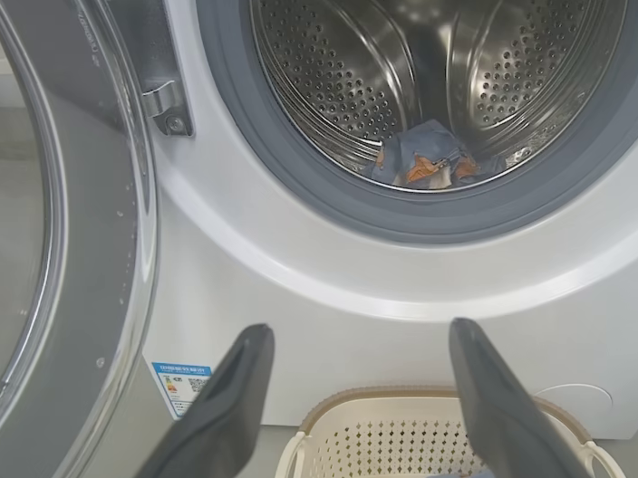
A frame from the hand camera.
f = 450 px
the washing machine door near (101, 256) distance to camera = 26.5 cm.
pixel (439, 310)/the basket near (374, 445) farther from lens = The basket near (374, 445).
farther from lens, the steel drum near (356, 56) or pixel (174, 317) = The steel drum near (356, 56).
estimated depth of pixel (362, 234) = 38.5 cm.
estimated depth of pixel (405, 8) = 57.1 cm.
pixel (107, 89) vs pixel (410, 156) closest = Pixel (107, 89).
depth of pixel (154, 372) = 49.4 cm.
